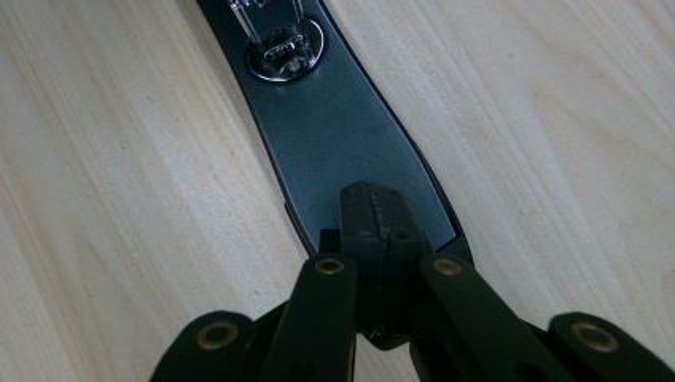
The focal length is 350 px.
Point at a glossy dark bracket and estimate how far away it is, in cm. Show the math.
Pixel: (338, 142)
Opposite edges: (266, 149), (380, 96)
Size in the image = √((380 − 266)² + (149 − 96)²) = 126 px
Real size ≈ 4.2 cm
Distance = focal length × real size / size in the image = 350 × 4.2 / 126 = 11.7 cm
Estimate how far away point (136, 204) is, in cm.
13.2
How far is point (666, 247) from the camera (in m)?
0.121
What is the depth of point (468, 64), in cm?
13.1
